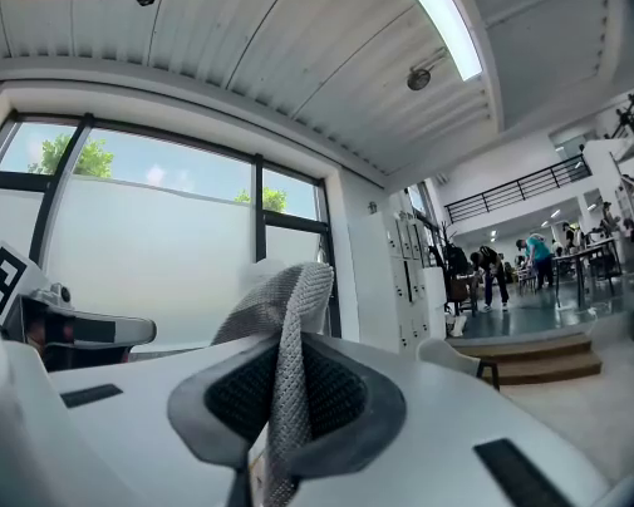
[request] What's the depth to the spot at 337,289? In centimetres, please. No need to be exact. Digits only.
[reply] 216
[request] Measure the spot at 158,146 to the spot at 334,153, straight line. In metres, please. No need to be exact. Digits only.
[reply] 1.72
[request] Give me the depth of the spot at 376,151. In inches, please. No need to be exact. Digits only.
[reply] 85
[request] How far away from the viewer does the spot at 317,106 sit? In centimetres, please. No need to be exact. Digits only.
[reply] 143
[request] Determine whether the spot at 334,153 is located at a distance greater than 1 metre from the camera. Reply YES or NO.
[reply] YES
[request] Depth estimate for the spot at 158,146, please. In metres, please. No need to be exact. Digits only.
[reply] 1.04
